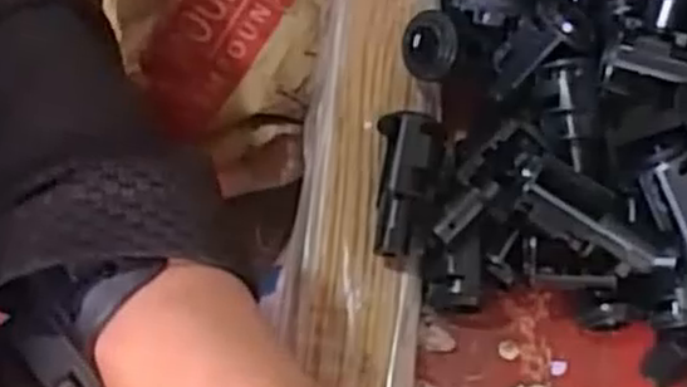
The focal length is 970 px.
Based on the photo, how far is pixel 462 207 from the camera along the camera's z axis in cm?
35.1

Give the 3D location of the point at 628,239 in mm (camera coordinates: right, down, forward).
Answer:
(98, 16, 331)

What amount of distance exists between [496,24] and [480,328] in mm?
124

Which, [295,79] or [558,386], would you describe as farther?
[295,79]

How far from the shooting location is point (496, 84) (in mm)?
381

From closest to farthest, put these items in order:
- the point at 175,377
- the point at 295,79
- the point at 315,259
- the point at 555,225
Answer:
1. the point at 175,377
2. the point at 555,225
3. the point at 315,259
4. the point at 295,79

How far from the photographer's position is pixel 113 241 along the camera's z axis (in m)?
0.235

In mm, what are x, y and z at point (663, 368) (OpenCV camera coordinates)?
(122, 66, 369)

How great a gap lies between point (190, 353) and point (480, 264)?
6.29 inches

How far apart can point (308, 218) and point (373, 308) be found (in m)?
0.045

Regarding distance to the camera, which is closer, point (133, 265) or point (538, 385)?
point (133, 265)

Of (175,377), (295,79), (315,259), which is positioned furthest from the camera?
(295,79)

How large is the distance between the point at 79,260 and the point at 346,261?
0.151 meters

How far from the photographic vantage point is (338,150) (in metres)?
0.385

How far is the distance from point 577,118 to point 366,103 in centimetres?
8.3

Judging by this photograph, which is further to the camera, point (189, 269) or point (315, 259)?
point (315, 259)

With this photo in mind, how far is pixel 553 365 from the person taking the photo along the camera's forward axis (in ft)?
1.221

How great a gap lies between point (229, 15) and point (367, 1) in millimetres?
520

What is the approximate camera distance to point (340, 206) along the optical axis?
0.378m

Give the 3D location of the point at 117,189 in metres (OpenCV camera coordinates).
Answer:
(-0.055, -0.001, 0.242)

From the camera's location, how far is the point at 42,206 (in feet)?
0.790

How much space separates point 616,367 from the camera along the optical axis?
0.373 meters

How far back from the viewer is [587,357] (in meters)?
0.374
